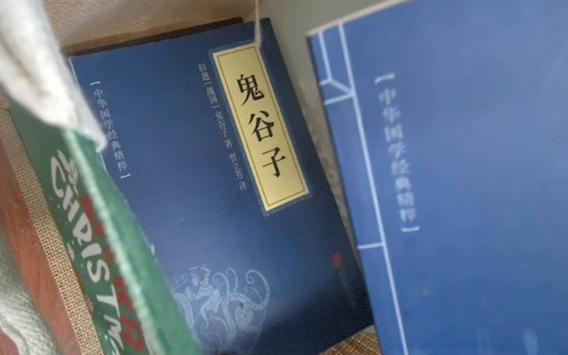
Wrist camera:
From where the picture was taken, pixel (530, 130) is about 0.10 m away.
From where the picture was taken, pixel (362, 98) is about 0.11 m away.
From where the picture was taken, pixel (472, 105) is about 0.10 m away.
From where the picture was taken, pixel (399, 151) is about 0.11 m away.
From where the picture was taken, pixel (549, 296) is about 0.11 m away.
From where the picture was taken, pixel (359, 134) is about 0.11 m away.
